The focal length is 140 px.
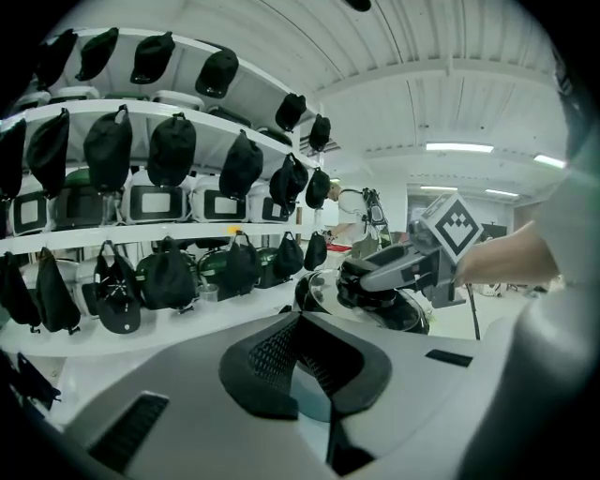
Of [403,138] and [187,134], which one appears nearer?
[187,134]

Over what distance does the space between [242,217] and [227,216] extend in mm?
89

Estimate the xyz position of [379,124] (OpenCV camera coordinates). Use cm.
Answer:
(139.7, -203.5, 183.7)

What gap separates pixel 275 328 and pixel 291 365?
3.8 cm

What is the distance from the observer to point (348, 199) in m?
1.379

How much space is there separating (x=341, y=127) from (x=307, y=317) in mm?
3063

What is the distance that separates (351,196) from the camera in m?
1.368

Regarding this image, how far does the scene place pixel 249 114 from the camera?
0.806 meters

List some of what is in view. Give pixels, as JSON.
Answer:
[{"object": "marker cube", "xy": [453, 224]}, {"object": "table run white shelves", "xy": [141, 230]}]

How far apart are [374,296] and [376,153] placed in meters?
3.731

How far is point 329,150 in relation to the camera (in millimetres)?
3375

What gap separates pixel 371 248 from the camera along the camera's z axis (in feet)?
4.248

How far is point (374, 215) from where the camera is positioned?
125.0 cm

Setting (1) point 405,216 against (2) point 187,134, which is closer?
(2) point 187,134

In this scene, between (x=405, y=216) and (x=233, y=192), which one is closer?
(x=233, y=192)

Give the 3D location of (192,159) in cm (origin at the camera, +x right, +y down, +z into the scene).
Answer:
(-34.5, -26.7, 36.1)

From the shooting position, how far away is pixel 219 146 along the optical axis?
57.3 centimetres

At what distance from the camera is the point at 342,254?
1433mm
